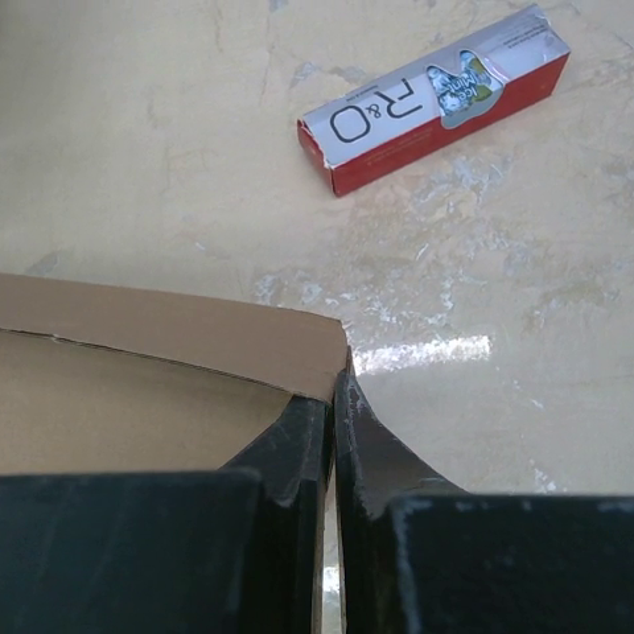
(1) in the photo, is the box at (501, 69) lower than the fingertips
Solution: No.
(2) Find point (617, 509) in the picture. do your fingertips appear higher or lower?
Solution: Higher.
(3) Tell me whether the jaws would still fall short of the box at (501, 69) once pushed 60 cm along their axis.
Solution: No.
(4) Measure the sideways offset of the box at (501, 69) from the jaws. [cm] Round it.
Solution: 11 cm to the right.
